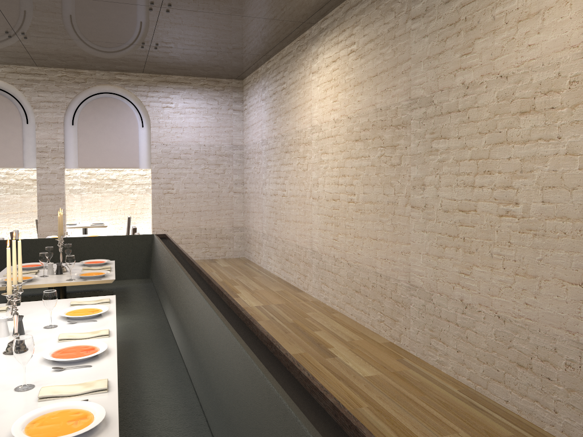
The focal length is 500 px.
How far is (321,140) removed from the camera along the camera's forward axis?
690 cm

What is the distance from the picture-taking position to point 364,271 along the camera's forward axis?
577cm

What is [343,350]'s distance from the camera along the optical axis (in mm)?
4962

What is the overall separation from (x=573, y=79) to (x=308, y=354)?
325 centimetres

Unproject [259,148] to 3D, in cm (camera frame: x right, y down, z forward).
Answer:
(-61, -94, 978)

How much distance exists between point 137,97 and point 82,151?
1530mm

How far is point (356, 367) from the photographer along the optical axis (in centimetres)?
452

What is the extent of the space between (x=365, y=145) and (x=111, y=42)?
4.65 metres

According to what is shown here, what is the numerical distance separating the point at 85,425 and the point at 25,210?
10373 millimetres

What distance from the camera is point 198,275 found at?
3988 mm

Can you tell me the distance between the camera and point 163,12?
256 inches

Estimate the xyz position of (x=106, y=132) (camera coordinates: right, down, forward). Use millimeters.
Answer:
(-3713, -1293, 10106)

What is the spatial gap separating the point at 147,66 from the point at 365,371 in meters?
7.36

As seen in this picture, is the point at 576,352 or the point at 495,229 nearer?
the point at 576,352

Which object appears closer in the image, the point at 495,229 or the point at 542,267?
the point at 542,267

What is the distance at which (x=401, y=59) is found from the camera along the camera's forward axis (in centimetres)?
496

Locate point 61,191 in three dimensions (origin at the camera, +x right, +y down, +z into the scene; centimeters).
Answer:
(-447, -11, 979)

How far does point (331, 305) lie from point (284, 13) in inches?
153

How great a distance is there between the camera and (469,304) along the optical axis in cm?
406

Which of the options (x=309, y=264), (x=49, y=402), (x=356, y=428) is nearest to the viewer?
(x=356, y=428)

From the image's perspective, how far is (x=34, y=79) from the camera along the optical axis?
958 cm

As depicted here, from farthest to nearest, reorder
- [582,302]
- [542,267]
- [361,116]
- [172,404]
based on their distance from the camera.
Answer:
1. [361,116]
2. [542,267]
3. [582,302]
4. [172,404]

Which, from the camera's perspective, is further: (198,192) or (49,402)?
(198,192)
